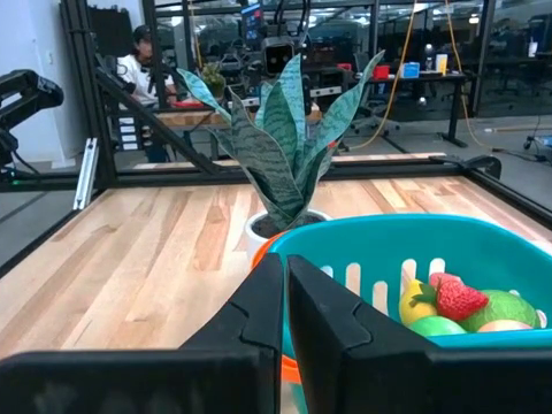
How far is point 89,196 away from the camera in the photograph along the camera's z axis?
0.65 metres

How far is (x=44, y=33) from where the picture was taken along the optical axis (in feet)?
9.90

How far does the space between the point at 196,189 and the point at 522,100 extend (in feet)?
13.66

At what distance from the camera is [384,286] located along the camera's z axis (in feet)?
1.12

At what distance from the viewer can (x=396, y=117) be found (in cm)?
376.9

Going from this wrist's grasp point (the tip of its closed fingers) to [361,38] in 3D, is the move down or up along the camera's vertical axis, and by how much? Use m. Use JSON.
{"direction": "up", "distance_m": 1.525}

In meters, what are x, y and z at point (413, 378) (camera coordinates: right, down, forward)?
(0.014, 0.018, 0.039)

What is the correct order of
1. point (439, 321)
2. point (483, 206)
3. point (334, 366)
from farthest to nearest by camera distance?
point (483, 206) > point (439, 321) > point (334, 366)

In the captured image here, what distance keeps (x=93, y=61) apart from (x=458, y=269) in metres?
0.68

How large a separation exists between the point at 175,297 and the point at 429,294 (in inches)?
10.29

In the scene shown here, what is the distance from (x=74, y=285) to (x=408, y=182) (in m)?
0.57

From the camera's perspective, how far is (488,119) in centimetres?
386.9

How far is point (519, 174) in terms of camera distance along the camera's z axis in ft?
9.25

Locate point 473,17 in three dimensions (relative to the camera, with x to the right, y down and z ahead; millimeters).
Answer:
(1803, -1733, 3491)

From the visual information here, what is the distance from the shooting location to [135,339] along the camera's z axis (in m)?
0.35

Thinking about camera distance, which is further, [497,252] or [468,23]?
[468,23]

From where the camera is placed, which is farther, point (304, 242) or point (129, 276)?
point (129, 276)

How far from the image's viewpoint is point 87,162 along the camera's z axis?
2.177 feet

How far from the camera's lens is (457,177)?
715mm

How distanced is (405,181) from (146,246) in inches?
18.49

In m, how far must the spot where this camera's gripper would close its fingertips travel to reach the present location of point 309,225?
0.20

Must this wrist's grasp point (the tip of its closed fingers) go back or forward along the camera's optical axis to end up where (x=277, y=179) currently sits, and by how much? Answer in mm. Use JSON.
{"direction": "forward", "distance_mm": 249}

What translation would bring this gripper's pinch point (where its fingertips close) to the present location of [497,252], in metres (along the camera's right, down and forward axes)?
(0.170, 0.018, 0.194)

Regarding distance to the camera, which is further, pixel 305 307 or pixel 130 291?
pixel 130 291

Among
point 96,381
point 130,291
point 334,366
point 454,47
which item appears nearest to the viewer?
point 96,381

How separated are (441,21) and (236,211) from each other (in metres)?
3.67

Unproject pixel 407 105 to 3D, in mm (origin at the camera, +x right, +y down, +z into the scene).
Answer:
(1287, -998, 3731)
